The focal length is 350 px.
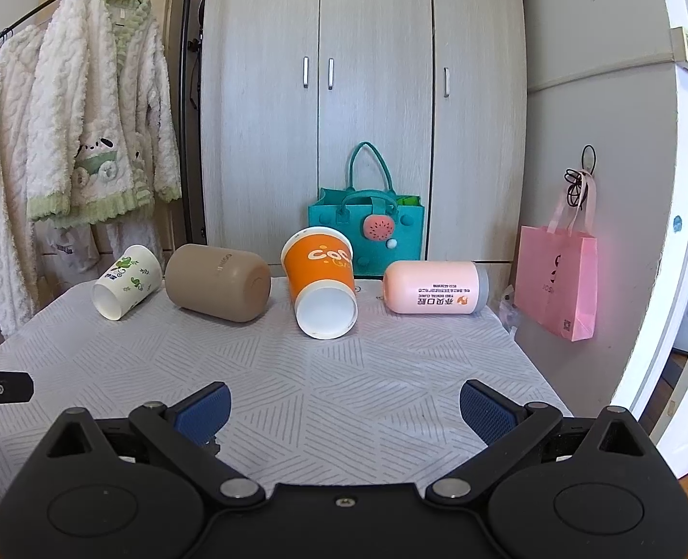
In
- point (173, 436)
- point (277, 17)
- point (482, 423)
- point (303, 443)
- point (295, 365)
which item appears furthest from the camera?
point (277, 17)

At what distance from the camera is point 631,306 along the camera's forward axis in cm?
61.3

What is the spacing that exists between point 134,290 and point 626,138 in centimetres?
99.6

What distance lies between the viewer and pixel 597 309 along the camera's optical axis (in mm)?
734

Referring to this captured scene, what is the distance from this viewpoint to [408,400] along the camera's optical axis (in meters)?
0.264

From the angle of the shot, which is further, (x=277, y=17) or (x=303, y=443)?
(x=277, y=17)

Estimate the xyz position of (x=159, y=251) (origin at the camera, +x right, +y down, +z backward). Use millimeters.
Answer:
(-611, -102, -1082)

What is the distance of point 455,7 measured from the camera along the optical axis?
34.68 inches

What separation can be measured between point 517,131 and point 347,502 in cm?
128.0

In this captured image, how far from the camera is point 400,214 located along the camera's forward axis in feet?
2.974

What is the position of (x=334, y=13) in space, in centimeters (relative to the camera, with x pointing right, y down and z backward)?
(-2.8, -80.6, -86.7)

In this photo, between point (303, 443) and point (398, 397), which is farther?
point (398, 397)

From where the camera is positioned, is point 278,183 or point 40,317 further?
point 278,183

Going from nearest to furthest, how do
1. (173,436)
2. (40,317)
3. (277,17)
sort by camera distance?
1. (173,436)
2. (40,317)
3. (277,17)

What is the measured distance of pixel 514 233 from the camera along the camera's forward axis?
3.867 feet

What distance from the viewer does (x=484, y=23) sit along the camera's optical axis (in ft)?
2.965

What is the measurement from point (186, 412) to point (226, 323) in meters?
0.293

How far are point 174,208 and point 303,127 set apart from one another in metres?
0.538

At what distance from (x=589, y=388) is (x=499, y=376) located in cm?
69.6

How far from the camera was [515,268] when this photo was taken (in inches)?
47.16

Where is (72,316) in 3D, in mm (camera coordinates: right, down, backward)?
(-349, 40, -364)

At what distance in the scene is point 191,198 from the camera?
1.073m

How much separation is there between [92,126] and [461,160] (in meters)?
1.041
